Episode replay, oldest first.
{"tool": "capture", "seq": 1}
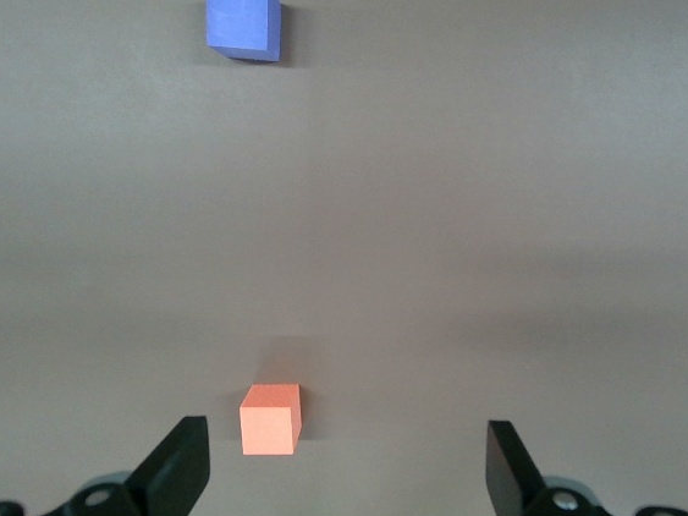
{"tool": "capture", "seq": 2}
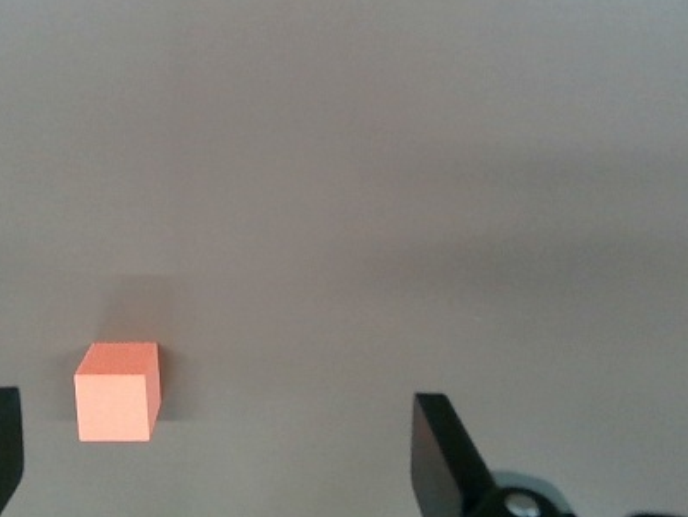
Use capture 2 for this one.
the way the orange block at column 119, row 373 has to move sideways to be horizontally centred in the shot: right.
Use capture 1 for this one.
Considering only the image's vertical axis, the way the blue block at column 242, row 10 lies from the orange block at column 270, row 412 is up.
